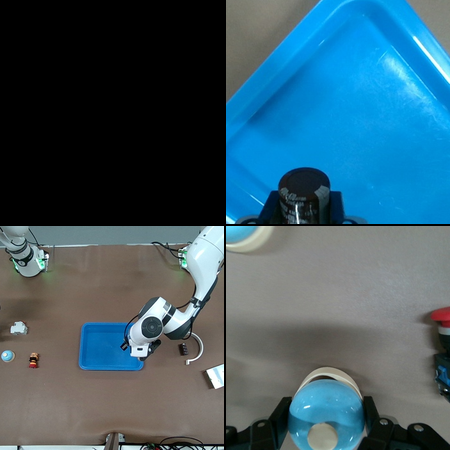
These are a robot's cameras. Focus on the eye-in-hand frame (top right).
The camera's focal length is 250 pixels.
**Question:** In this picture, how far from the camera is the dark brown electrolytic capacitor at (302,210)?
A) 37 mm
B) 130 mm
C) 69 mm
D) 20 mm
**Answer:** B

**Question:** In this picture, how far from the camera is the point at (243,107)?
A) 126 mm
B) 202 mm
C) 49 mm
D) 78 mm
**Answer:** B

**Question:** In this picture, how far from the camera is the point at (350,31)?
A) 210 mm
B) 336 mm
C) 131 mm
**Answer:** A

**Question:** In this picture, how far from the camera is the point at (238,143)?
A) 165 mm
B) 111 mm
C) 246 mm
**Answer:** C

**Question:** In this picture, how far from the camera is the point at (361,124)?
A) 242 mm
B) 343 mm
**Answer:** A

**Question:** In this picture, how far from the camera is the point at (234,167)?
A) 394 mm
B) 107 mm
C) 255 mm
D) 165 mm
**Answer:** C

